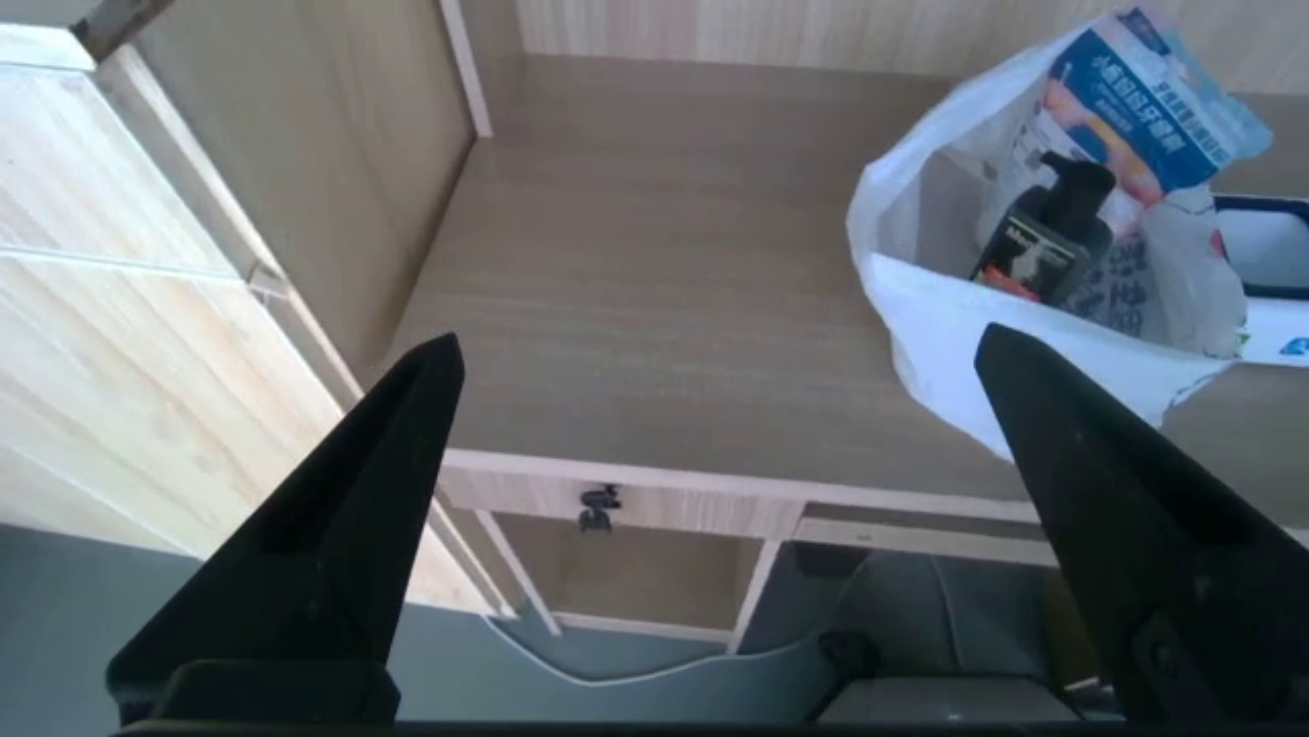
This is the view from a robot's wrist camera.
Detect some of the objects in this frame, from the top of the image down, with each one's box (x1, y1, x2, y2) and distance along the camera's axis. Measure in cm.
1. wooden cabinet: [0, 0, 1309, 649]; 37.4 cm
2. blue product packet: [1047, 8, 1272, 207]; 44.9 cm
3. white plastic bag: [847, 29, 1229, 459]; 53.7 cm
4. black pump bottle: [972, 151, 1117, 305]; 44.4 cm

